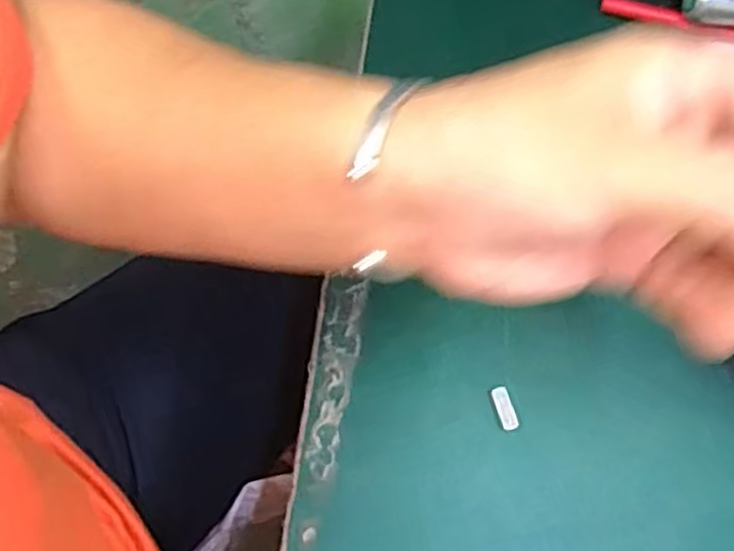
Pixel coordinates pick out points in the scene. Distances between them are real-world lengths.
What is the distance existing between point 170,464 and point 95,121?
30.6 cm

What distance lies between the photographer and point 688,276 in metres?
0.206

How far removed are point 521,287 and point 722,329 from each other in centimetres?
5.5

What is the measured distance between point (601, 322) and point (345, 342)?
128mm

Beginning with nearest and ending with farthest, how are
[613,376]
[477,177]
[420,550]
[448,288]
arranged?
[477,177]
[448,288]
[420,550]
[613,376]

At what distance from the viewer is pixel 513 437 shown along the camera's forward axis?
34.7 cm

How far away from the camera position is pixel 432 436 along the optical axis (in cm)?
34.6

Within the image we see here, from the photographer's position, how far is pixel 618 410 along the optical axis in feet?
1.165

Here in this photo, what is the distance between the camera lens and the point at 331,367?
0.356m

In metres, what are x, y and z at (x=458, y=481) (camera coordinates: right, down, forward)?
(0.041, 0.093, 0.339)

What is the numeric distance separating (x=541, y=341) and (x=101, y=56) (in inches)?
9.07

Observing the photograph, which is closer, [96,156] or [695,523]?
[96,156]

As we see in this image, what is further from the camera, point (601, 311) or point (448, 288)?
point (601, 311)

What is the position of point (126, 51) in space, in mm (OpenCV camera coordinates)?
(-83, -77, 261)

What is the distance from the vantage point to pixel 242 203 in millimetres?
246

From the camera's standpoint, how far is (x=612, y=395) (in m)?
0.358

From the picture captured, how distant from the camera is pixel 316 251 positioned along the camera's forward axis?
0.788 ft

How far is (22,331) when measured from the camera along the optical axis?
50.6cm

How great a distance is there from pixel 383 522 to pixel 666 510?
13.0 cm

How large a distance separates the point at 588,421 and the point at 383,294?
0.114 metres

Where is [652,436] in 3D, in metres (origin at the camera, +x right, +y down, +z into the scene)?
(0.135, 0.076, 0.351)

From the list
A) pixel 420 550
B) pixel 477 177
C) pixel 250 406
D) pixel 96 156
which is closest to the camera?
pixel 477 177

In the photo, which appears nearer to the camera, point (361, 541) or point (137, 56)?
point (137, 56)
